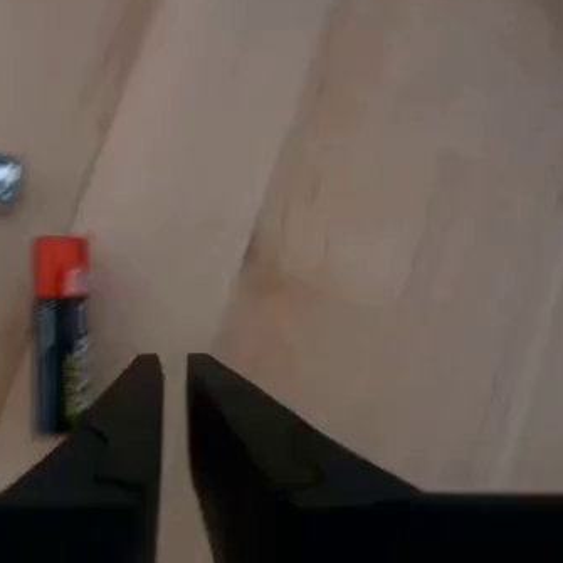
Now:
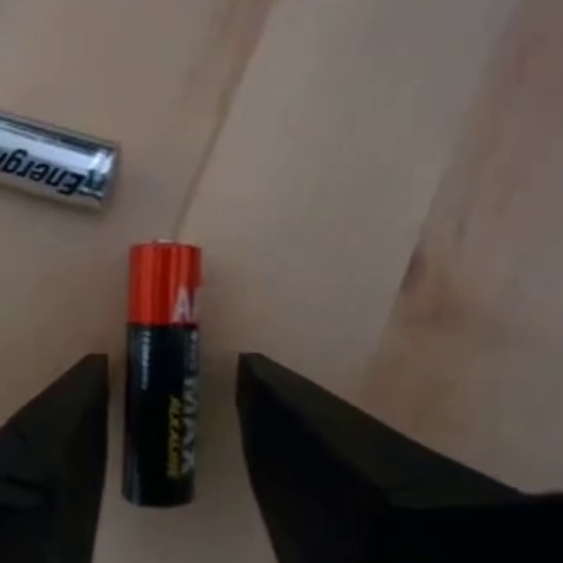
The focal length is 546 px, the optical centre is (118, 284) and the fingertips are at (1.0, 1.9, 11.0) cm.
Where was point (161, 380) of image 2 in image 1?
[59, 340]
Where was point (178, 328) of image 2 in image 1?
[73, 300]
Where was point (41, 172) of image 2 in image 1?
out of view
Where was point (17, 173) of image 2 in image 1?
out of view
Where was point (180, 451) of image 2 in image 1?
[74, 396]
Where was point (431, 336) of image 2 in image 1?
[266, 298]
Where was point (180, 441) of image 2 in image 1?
[73, 388]
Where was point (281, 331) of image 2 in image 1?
[152, 301]
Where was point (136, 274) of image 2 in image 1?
[39, 260]
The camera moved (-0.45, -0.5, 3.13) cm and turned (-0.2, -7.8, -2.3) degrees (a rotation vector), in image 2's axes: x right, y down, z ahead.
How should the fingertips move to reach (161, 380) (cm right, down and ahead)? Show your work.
In image 1: (59, 340)
Lens distortion: small
Without the rotation = (59, 340) rotated by (0.2, 7.8, 2.3) degrees = (131, 337)
Parallax in y = 337 - 380 = -43 px
Pixels from centre = 337 - 284 = 53 px
Depth = (focal length * move down - pixels from centre * move ahead) / parallax = (546 * (-0.5) - 53 * 3.13) / (-43) = (-273 - 165.89) / (-43) = -438.89 / (-43) = 10.2 cm
Right of the camera = (x - centre x) * depth / focal length = (161 - 118) * 10.2 / 546 = 0.8 cm
Down from the camera = (y - centre y) * depth / focal length = (380 - 284) * 10.2 / 546 = 1.8 cm
From the fingertips = (right, down, depth) - fingertips = (0.8, 1.8, 10.2) - (1.0, 1.9, 11.0) = (-0.2, -0.1, -0.8) cm
If I closed now, would that point be between the fingertips? yes
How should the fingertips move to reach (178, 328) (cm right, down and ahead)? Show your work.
In image 1: (73, 300)
Lens distortion: small
Without the rotation = (73, 300) rotated by (0.2, 7.8, 2.3) degrees = (147, 298)
Parallax in x = 147 - 178 = -31 px
Pixels from centre = 147 - 118 = 29 px
Depth = (focal length * move right - pixels from centre * move ahead) / parallax = (546 * (-0.45) - 29 * 3.13) / (-31) = (-245.7 - 90.77) / (-31) = -336.47 / (-31) = 10.9 cm
Right of the camera = (x - centre x) * depth / focal length = (178 - 118) * 10.9 / 546 = 1.2 cm
Down from the camera = (y - centre y) * depth / focal length = (328 - 284) * 10.9 / 546 = 0.9 cm
From the fingertips = (right, down, depth) - fingertips = (1.2, 0.9, 10.9) - (1.0, 1.9, 11.0) = (0.2, -1.0, -0.1) cm
If I closed now, would that point be between the fingertips? yes
